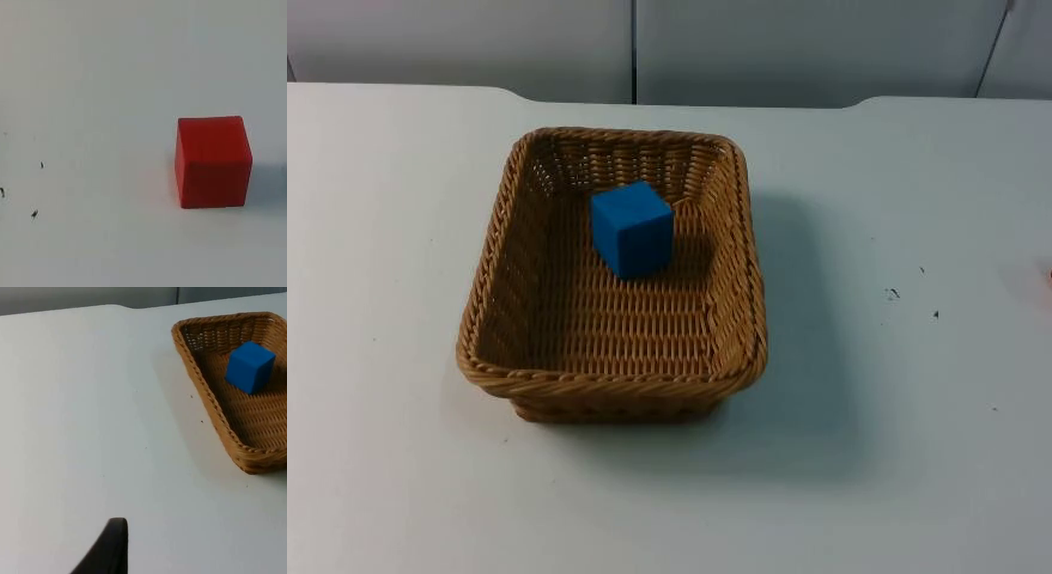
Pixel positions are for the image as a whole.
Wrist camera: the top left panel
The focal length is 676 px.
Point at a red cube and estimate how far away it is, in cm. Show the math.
Position in the image: (213, 162)
Edges: (211, 117), (215, 207)
Size in pixels = sqrt((215 - 211)^2 + (207 - 117)^2) = 90 px
Actual size ≈ 6.8 cm
Depth = focal length * actual size / size in pixels = 676 * 6.8 / 90 = 51.1 cm
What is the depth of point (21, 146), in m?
0.577
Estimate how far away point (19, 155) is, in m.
0.570
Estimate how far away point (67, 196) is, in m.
0.537
